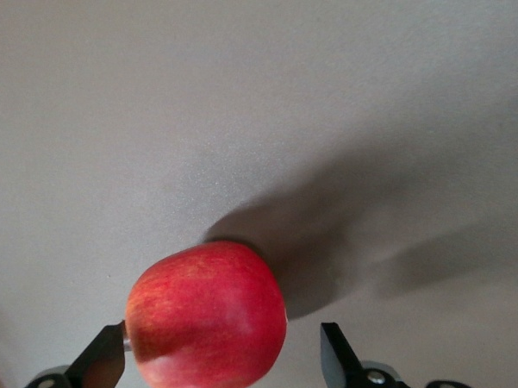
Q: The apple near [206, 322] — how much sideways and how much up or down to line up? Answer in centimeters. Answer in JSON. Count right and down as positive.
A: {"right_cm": -0.5, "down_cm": -1.5}
